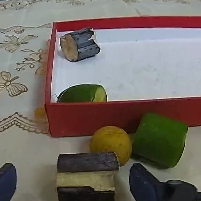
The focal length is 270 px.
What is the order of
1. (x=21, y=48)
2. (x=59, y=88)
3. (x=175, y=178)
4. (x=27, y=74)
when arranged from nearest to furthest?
(x=175, y=178) < (x=59, y=88) < (x=27, y=74) < (x=21, y=48)

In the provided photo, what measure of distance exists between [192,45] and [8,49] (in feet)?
0.831

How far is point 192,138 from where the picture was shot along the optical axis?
0.212m

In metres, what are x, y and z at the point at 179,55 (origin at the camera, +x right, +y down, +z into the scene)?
(0.100, -0.056, 0.333)

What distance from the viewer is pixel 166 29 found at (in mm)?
365

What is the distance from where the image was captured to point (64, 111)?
19.9 cm

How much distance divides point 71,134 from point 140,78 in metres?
0.108

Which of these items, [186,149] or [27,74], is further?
[27,74]

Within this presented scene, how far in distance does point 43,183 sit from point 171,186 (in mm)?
105

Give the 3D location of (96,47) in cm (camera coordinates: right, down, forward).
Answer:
(-0.4, -6.2, 31.2)

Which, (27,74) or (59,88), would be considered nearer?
(59,88)

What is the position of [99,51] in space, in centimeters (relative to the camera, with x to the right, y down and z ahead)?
(-0.1, -5.8, 32.0)

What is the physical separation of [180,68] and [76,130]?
0.520ft

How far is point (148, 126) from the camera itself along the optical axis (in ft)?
0.606

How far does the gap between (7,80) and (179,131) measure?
19.8 centimetres

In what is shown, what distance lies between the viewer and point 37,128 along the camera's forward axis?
22.4 cm

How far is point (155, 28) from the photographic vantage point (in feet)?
1.191

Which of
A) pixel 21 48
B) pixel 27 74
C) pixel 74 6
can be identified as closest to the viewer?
pixel 27 74

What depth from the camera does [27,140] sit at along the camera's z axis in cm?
21.2

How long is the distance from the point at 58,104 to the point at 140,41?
0.674ft

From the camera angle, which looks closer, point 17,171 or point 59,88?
point 17,171

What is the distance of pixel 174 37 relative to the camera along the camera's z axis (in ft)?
1.212

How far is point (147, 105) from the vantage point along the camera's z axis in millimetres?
199
